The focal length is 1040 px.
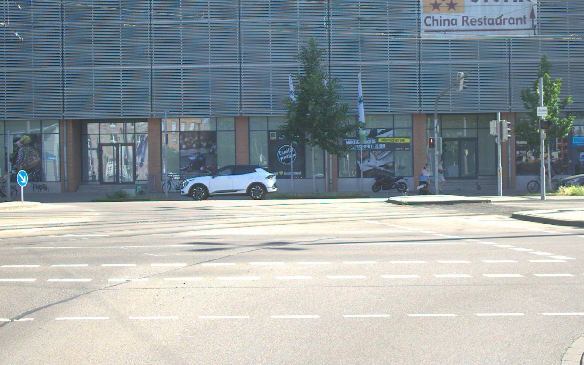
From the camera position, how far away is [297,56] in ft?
205

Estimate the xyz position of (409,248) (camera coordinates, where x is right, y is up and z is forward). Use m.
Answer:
(2.02, -1.16, 17.58)

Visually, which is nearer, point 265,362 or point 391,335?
point 265,362

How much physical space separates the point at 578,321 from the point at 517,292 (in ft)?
6.10

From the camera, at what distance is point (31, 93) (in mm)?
63110

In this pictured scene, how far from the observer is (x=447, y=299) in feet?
38.1

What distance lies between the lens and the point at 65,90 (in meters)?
63.3

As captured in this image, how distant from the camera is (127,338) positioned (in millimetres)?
9038

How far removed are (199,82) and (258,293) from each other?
5160cm

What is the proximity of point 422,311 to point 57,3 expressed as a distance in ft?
183

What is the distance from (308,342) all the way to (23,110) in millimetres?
56945

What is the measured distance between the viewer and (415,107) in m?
62.2

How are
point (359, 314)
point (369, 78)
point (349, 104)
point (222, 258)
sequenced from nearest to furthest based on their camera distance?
point (359, 314)
point (222, 258)
point (349, 104)
point (369, 78)

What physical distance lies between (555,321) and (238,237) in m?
10.1

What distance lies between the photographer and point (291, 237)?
20241 mm

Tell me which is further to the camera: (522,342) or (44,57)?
(44,57)

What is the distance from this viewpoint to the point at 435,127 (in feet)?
206

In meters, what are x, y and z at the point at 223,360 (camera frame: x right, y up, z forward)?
(-0.52, -1.40, 8.11)

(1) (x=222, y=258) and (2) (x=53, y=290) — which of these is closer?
(2) (x=53, y=290)

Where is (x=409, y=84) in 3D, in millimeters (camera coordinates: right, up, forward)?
(7109, 5595, 62203)

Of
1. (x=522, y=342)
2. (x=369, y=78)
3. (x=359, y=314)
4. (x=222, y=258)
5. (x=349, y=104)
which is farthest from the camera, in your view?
(x=369, y=78)

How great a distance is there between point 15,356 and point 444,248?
10567 millimetres

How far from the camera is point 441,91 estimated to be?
6220 centimetres
